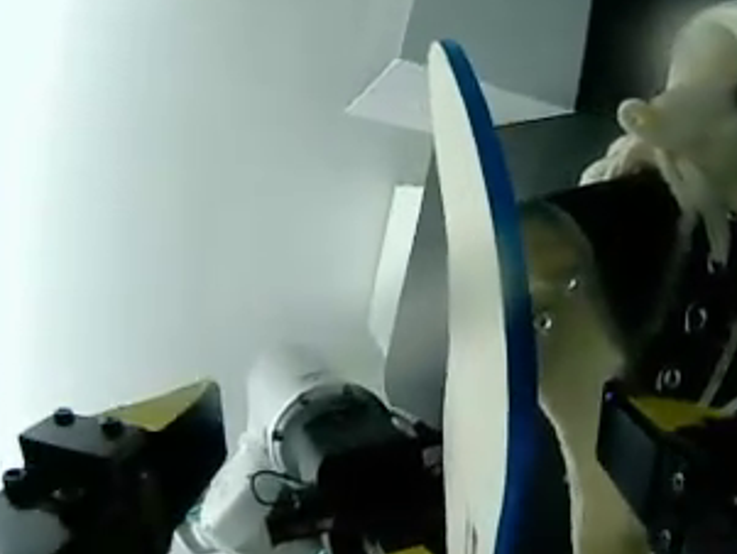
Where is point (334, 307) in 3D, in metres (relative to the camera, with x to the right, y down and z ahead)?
(-0.107, 0.095, 1.599)

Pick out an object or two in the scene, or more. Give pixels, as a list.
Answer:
- insole [473,339]

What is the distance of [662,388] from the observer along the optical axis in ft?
0.402

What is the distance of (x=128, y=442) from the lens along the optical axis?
8.2cm

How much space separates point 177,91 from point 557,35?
4.348ft

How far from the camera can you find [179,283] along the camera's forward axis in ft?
4.903

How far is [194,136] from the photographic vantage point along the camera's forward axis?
1.428m

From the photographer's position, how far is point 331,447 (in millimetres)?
296

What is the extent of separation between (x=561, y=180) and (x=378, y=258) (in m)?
1.242

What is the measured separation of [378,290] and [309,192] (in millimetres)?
369

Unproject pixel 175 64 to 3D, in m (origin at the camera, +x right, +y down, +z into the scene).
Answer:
(-0.593, -0.612, 1.376)

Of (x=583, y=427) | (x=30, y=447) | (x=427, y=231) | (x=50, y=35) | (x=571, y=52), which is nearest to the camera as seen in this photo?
(x=30, y=447)

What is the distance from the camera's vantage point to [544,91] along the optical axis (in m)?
0.347

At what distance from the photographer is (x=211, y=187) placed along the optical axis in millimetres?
1466

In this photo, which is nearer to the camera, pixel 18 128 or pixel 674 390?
pixel 674 390

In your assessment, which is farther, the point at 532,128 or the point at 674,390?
the point at 532,128

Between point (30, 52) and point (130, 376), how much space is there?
1.081m

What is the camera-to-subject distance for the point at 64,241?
1410 mm
